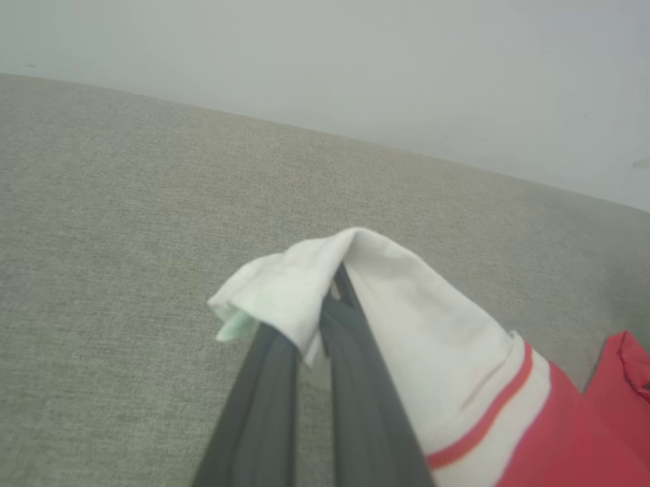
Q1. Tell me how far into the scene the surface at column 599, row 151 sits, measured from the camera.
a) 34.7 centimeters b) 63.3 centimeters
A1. b)

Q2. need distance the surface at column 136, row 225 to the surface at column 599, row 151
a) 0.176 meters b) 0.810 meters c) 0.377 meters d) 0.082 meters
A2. b)

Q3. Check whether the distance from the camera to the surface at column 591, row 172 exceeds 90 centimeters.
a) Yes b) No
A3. b)

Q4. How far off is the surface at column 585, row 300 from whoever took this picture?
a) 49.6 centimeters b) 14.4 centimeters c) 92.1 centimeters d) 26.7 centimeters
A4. d)

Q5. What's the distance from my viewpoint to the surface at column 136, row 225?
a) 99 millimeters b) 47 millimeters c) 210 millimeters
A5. c)

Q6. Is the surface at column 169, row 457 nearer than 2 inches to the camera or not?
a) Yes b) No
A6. b)

